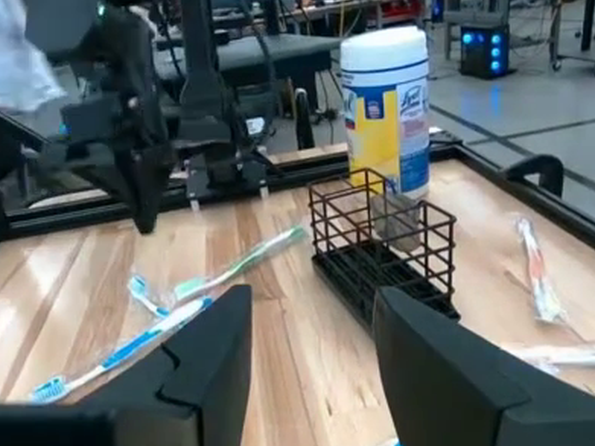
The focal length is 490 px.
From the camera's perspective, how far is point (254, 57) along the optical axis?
46.81 inches

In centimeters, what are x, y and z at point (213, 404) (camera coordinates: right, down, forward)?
(-1.2, 2.5, 6.7)

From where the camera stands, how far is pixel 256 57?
46.82 inches

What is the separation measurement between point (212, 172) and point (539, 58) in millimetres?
5397

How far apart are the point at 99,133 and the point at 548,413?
40.4 centimetres

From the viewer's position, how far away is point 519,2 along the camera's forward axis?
17.073 ft

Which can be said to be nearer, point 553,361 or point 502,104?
point 553,361

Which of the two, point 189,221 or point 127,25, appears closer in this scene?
point 127,25

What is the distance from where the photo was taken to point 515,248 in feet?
1.76

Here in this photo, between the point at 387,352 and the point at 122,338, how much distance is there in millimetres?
432

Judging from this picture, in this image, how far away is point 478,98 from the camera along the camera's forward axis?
14.036 feet

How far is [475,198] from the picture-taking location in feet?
2.15

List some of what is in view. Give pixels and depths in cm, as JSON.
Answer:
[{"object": "table", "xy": [31, 302], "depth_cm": 55.5}]

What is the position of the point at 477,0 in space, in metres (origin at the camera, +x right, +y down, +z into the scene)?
(1.725, -2.146, 4.836)

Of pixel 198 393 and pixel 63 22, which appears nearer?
pixel 198 393

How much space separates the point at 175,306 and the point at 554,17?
5309mm

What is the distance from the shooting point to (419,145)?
2.117 feet

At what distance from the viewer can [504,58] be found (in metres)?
4.66
